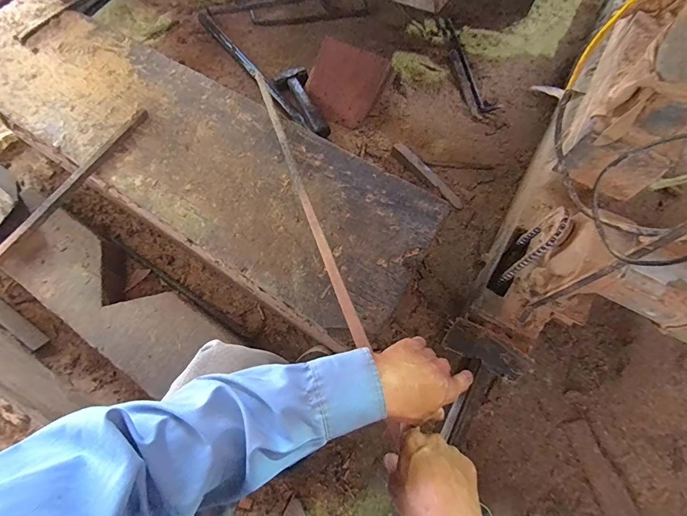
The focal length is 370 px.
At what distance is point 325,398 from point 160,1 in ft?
5.013

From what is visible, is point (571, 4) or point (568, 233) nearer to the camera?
point (568, 233)

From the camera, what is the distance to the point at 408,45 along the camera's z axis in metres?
1.226

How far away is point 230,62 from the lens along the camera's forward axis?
1.209 metres

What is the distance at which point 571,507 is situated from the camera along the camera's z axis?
75.0 cm

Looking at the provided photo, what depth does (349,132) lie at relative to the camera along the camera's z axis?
1104mm

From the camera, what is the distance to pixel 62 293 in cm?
81.8

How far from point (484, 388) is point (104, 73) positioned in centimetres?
109.0

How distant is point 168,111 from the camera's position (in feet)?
2.514

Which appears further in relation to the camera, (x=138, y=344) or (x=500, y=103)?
(x=500, y=103)

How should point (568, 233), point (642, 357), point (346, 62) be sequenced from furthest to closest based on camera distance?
point (346, 62), point (642, 357), point (568, 233)

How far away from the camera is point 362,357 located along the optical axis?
0.344 meters

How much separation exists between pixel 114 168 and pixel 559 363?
104.6 cm

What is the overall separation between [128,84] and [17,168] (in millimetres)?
539

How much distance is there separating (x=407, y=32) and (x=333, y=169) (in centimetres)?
83.3

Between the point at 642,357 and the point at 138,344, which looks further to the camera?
the point at 642,357

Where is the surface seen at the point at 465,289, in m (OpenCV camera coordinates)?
(0.296, 0.076, 0.910)

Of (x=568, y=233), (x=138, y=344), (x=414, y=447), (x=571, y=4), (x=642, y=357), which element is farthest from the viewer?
(x=571, y=4)

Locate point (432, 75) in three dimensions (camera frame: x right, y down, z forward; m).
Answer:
(0.284, -0.582, 1.185)

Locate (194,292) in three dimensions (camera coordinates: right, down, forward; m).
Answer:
(-0.368, 0.083, 0.903)

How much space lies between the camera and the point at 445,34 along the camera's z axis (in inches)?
48.66

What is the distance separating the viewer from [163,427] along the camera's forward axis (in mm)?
300

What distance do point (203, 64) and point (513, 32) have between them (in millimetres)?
1039
